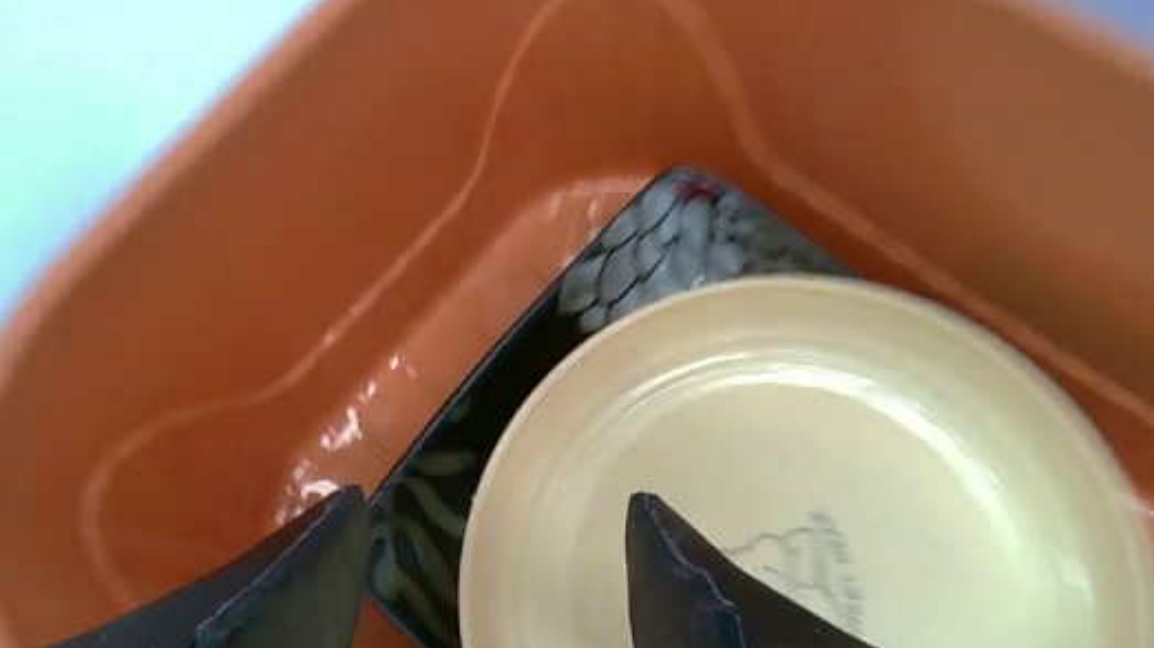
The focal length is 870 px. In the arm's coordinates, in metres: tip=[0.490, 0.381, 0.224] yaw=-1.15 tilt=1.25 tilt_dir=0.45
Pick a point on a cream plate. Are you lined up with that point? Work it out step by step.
Cream plate: at (872, 450)
Spot straight below the gripper: (548, 617)
Offset right in the image ≈ 0.102 m
Offset up in the image ≈ 0.050 m
Image right, in the arm's axes = (cos(yaw), sin(yaw)) = (cos(-1.15), sin(-1.15)) = (0.408, -0.913)
Image up, in the arm's axes = (-sin(yaw), cos(yaw)) = (0.913, 0.408)
Move = offset right * image right + offset up * image up = 0.102 * (0.408, -0.913) + 0.050 * (0.913, 0.408) = (0.087, -0.073) m
Goal = tip + move = (0.490, 0.381) + (0.087, -0.073) = (0.577, 0.308) m
Distance to move = sqrt(0.087^2 + (-0.073)^2) = 0.114 m
Lined up (within 0.02 m)? 0.114 >= 0.02, so no
